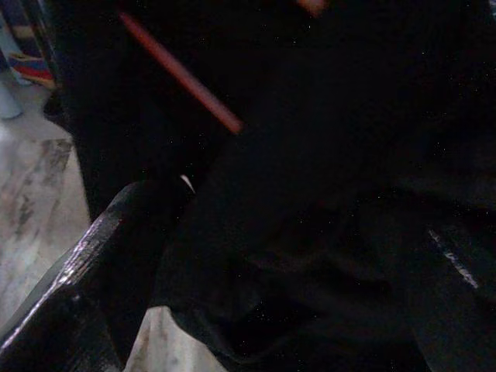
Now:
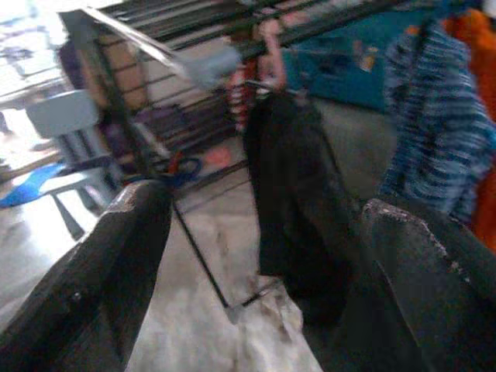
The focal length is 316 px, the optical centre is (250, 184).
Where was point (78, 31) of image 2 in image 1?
out of view
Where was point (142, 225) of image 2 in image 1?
on the gripper
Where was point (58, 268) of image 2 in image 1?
on the gripper
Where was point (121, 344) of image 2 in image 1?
on the gripper
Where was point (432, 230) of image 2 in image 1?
on the gripper
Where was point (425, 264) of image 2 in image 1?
on the gripper
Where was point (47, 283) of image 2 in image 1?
on the gripper
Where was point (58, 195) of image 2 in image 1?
out of view
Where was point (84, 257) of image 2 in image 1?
on the gripper
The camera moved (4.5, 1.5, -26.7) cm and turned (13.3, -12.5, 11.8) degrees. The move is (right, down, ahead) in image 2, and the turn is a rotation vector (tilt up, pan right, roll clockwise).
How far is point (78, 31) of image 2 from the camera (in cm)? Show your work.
In image 1: out of view, so can't triangulate
Depth by eye ≈ 72.4 cm
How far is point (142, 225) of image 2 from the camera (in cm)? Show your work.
In image 1: it moves with the camera, so can't triangulate
Depth by eye ≈ 7.5 cm
